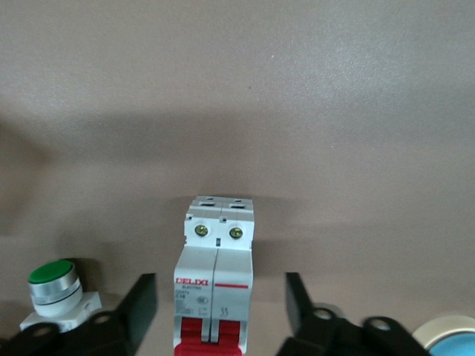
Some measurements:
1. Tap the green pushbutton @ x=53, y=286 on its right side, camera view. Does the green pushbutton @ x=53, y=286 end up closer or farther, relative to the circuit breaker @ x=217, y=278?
farther
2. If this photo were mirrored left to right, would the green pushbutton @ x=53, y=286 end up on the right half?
yes
